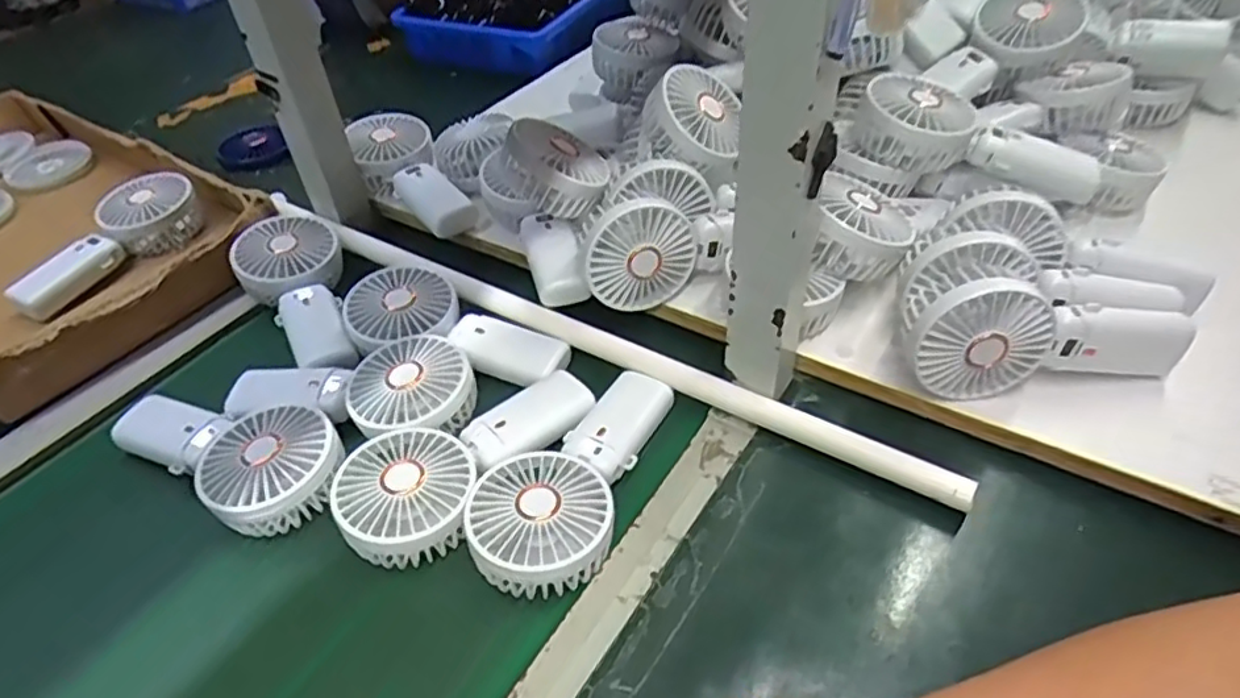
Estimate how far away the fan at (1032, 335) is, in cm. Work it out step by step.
Edges: (903, 355), (1191, 319)
Real size ~ 18.8 cm
Size in the image = sqrt((1191 - 903)**2 + (355 - 319)**2) = 290 px
Focal length ~ 740 px
Depth = focal length * real size / size in the image = 740 * 18.8 / 290 = 48.0 cm
